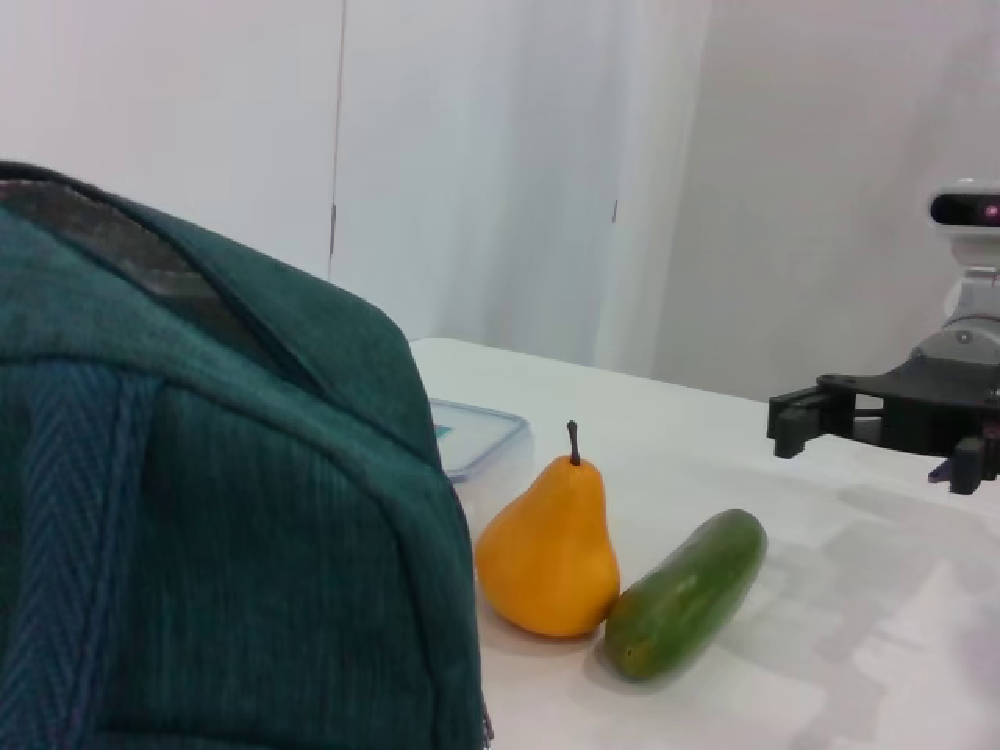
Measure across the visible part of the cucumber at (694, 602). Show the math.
Physical span ≈ 3.7 cm
Edge pixels: (661, 564), (718, 630)
Apparent span = sqrt((718 - 661)^2 + (630 - 564)^2) = 87 px
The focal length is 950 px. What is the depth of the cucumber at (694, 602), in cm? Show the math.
Depth = focal length * physical span / apparent span = 950 * 3.7 / 87 = 40.4 cm
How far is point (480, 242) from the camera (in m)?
1.057
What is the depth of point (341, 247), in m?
0.836
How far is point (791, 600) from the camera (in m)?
0.486
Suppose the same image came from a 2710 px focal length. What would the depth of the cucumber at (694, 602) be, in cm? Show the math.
Depth = focal length * physical span / apparent span = 2710 * 3.7 / 87 = 115.3 cm
